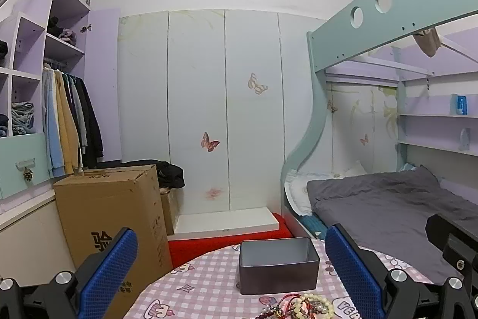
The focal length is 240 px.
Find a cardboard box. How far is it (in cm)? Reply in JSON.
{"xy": [167, 195], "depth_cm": 127.6}
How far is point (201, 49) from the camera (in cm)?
146.5
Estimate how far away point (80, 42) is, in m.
1.257
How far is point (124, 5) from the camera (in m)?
1.349
